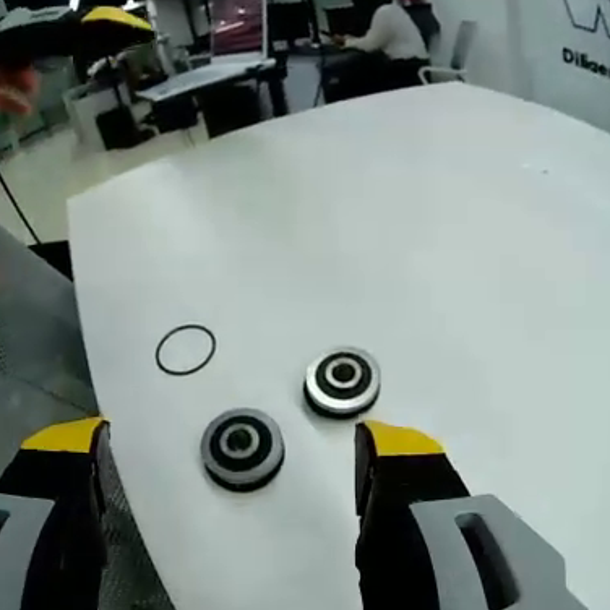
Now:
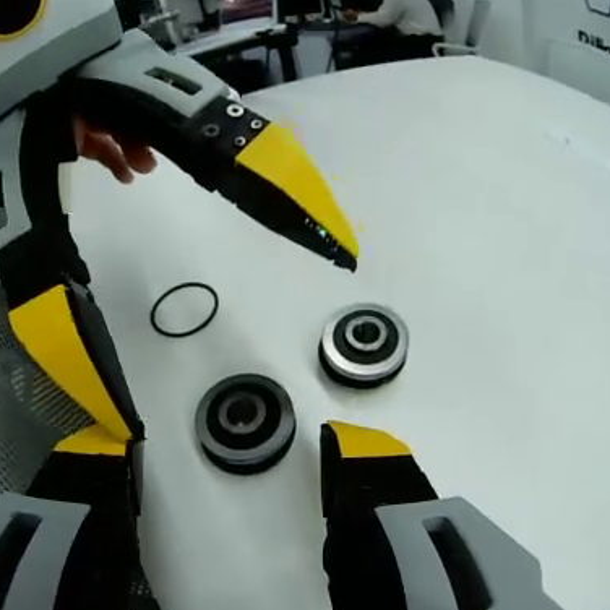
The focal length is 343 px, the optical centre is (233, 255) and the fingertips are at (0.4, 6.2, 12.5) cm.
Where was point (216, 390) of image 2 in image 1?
[217, 422]
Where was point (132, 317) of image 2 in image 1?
[137, 355]
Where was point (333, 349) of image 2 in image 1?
[315, 387]
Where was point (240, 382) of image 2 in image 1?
[237, 415]
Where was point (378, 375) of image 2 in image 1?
[354, 408]
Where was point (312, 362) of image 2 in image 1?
[297, 398]
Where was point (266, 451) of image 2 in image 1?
[260, 472]
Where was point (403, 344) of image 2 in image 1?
[375, 381]
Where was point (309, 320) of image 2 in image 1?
[294, 361]
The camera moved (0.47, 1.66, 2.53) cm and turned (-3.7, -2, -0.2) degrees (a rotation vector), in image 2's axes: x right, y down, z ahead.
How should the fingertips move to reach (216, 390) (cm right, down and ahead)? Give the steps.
In image 1: (217, 422)
Lens distortion: noticeable, but triangulation still works here
Corrected for the turn = (217, 422) rotated by (3.7, 2, 0.2) degrees = (229, 395)
Disparity in x = 229 − 216 = 13 px
Pixels from centre = 229 − 233 = -4 px
Depth = (focal length × move right − pixels from centre × move ahead) ÷ disparity = (343 × 0.47 − (-4) × 2.53) ÷ 13 = (161.21 − (-10.12)) ÷ 13 = 171.33 ÷ 13 = 13.2 cm
Right of the camera ≈ -0.7 cm
Down from the camera ≈ 5.5 cm
From the fingertips = (right, down, depth) − fingertips = (-0.7, 5.5, 13.2) − (0.4, 6.2, 12.5) = (-1.1, -0.7, 0.7) cm
Is that point where the fingertips would close? maybe
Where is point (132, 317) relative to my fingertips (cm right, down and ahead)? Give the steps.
In image 1: (137, 355)
Lens distortion: too large to triangulate
Estimated depth ≈ 21.3 cm
Right of the camera ≈ -6.5 cm
Down from the camera ≈ 4.0 cm
From the fingertips = (right, down, depth) − fingertips = (-6.5, 4.0, 21.3) − (0.4, 6.2, 12.5) = (-6.9, -2.2, 8.8) cm
Is that point where the fingertips would close? no
